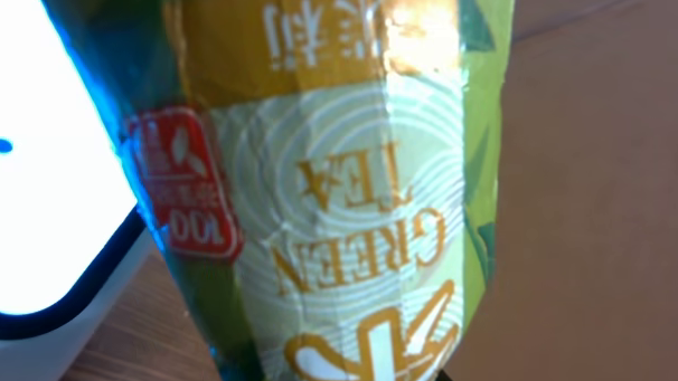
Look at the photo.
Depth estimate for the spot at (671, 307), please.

~273 mm

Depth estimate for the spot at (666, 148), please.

~173 mm

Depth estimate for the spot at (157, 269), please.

~191 mm

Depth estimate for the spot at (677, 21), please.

~134 mm

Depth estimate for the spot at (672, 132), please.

~167 mm

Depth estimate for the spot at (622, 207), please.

~207 mm

